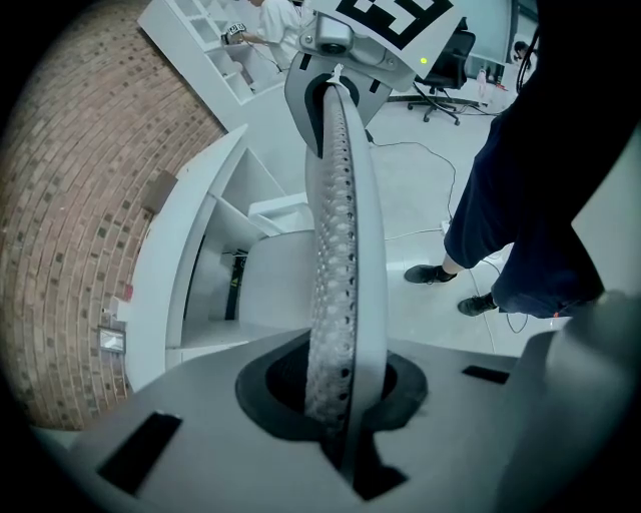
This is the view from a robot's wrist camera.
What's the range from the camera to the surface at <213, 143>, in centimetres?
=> It's roughly 53.8 centimetres from the lens.
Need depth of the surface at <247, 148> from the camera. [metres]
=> Close to 0.556 metres.
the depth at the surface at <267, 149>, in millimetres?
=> Somewhere near 1121 millimetres.
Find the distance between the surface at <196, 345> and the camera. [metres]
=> Roughly 0.351 metres.
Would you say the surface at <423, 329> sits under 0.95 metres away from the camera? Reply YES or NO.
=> YES
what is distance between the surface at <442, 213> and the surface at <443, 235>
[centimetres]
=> Roughly 16.1 centimetres.
